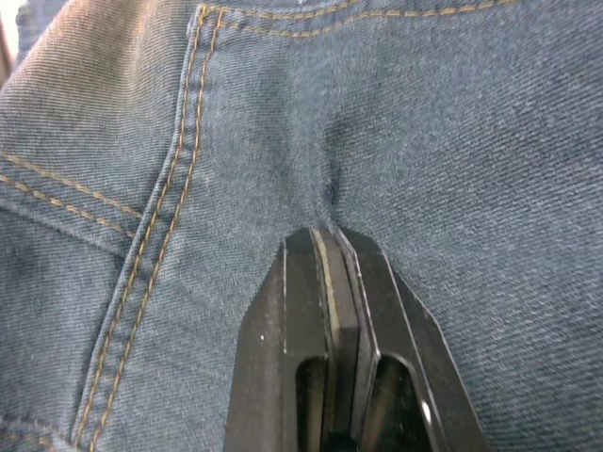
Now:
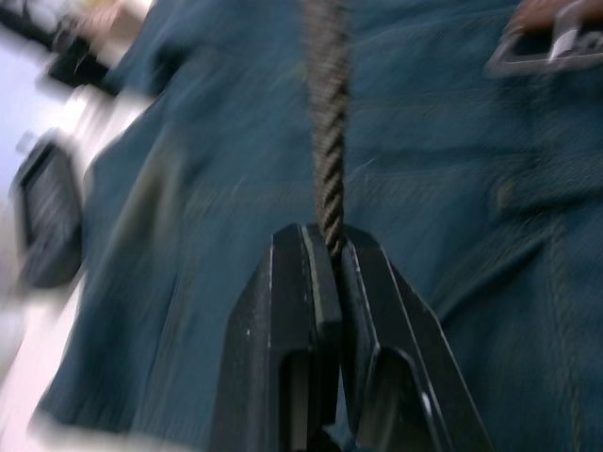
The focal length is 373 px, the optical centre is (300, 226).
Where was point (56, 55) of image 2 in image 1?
out of view
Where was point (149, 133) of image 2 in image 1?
out of view
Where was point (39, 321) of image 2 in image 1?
out of view
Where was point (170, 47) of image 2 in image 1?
out of view
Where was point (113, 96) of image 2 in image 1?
out of view
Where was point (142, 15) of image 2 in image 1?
out of view
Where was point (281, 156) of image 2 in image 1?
out of view
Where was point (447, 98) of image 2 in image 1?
out of view
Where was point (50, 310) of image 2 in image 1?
out of view
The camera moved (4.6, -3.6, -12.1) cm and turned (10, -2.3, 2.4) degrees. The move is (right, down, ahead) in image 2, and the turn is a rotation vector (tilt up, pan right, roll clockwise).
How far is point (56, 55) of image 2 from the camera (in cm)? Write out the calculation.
In image 1: out of view, so can't triangulate
Estimated depth ≈ 38.4 cm
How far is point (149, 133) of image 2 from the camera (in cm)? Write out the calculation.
In image 1: out of view, so can't triangulate
Estimated depth ≈ 34.1 cm
